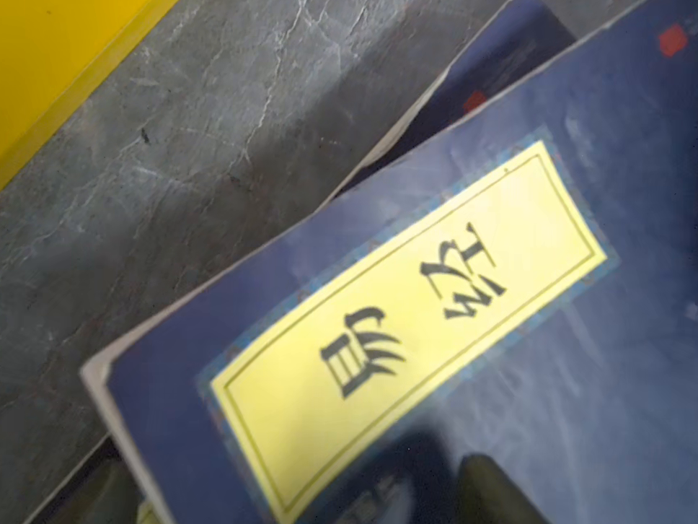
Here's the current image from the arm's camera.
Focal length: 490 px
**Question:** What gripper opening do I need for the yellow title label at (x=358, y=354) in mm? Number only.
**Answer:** 30

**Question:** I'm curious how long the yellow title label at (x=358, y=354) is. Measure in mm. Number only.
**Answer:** 91

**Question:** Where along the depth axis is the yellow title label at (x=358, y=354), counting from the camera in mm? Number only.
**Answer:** 97

